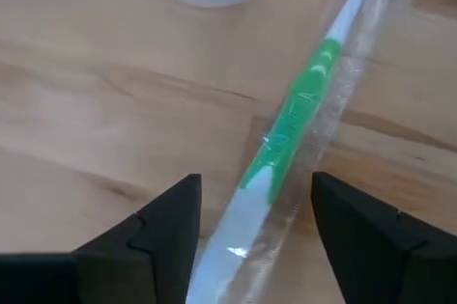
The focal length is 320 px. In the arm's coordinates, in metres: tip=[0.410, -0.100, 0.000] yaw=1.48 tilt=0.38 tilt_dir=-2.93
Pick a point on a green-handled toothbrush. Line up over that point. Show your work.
Green-handled toothbrush: pixel (298, 125)
Going straight down, the gripper lands at: (263, 182)
Gap right in the image: about 0.012 m
Gap up in the image: about 0.020 m
Image right, in the arm's axes = (cos(yaw), sin(yaw)) = (cos(1.48), sin(1.48)) = (0.091, 0.996)
Image up, in the arm's axes = (-sin(yaw), cos(yaw)) = (-0.996, 0.091)
Move = gap right * image right + gap up * image up = 0.012 * (0.091, 0.996) + 0.020 * (-0.996, 0.091) = (-0.019, 0.014) m
New position = tip + move = (0.410, -0.100) + (-0.019, 0.014) = (0.391, -0.086) m
Length of the move = sqrt((-0.019)^2 + 0.014^2) = 0.024 m
Lined up already (within 0.02 m)? 0.024 >= 0.02, so no
